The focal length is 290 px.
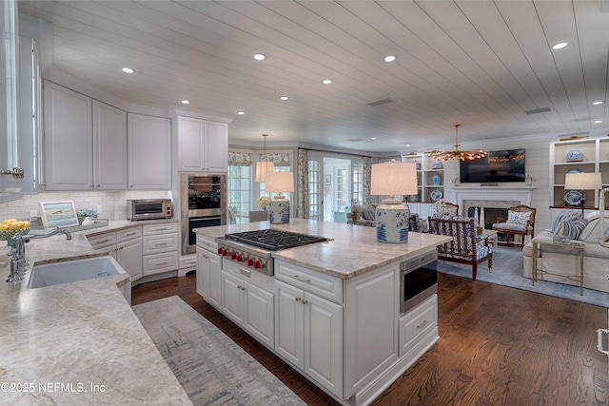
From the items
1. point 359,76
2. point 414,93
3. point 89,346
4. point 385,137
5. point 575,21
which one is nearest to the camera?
point 89,346

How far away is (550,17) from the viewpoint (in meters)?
2.07

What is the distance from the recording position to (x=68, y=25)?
2123 millimetres

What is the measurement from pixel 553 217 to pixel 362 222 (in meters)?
4.20

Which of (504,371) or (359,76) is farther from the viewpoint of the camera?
(359,76)

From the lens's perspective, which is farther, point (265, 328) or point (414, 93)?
point (414, 93)

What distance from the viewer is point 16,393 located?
66 cm

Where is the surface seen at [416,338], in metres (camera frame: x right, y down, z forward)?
(0.88, 1.07, 2.31)

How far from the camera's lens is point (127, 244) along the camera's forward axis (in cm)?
377

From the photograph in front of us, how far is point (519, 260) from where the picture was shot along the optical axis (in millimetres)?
5312

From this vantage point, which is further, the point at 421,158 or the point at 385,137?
the point at 421,158

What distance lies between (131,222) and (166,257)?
0.71m

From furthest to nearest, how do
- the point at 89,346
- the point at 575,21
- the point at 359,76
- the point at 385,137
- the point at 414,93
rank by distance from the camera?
the point at 385,137 → the point at 414,93 → the point at 359,76 → the point at 575,21 → the point at 89,346

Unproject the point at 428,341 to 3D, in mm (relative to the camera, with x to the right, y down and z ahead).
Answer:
(1052, 1177, 2471)

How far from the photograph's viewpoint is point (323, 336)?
181cm

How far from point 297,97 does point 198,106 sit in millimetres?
1514

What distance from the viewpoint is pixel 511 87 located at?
3.48 meters

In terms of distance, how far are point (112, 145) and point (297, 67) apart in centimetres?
269

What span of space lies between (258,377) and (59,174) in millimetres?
3029

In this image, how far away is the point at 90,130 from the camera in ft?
11.5

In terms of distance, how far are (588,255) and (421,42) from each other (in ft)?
11.9

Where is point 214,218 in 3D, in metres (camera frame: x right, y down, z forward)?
(-1.48, 0.25, 4.81)

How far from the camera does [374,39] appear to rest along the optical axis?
2340mm
